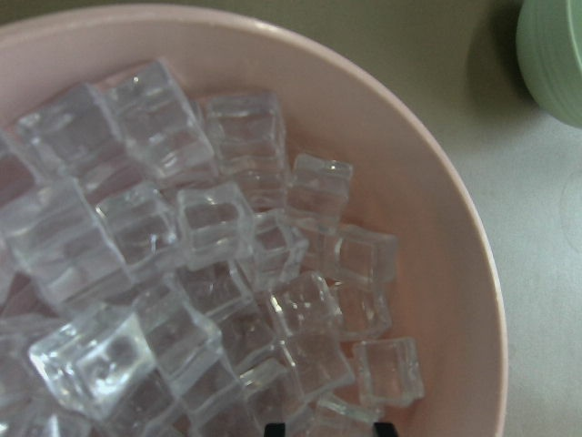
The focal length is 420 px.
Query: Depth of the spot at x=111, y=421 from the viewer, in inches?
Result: I'd say 5.2 inches.
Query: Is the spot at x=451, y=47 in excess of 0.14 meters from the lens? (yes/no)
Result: Yes
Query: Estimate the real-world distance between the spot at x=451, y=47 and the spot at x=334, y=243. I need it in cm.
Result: About 19.1 centimeters apart.
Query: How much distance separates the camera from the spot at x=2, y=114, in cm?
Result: About 11.4 centimeters from the camera.
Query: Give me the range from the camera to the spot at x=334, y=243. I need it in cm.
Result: 16.5 centimeters, roughly.
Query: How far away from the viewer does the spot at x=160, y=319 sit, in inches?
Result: Maybe 5.6 inches.
